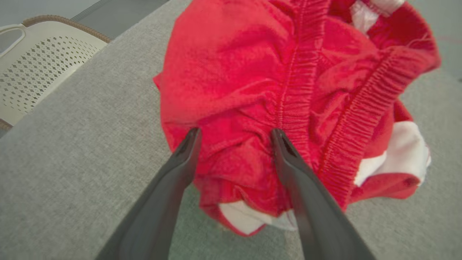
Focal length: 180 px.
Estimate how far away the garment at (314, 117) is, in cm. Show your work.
Actual size ≈ 15.0 cm
Endpoints: (161, 117), (411, 117)
Size in the image = 411 − 161 = 250 px
Depth = focal length × actual size / size in the image = 180 × 15.0 / 250 = 10.8 cm
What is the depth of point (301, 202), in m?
0.07
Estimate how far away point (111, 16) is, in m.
0.55
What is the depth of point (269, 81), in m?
0.10
